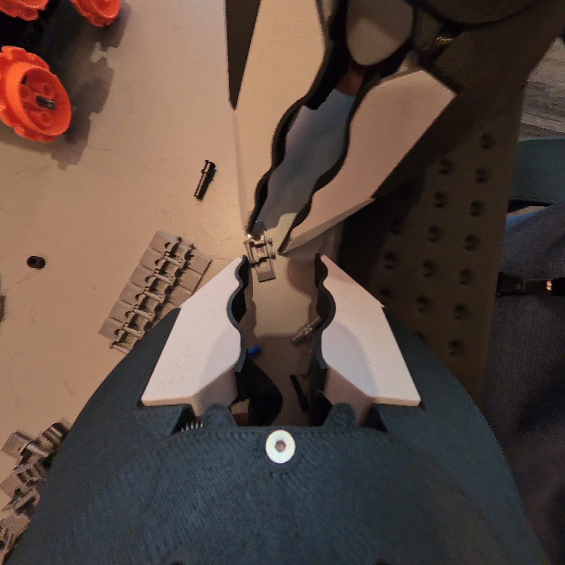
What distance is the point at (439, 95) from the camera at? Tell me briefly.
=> Close to 7.5 cm.
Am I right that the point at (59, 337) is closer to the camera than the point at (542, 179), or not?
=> Yes
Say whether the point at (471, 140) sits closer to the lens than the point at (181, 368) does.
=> No
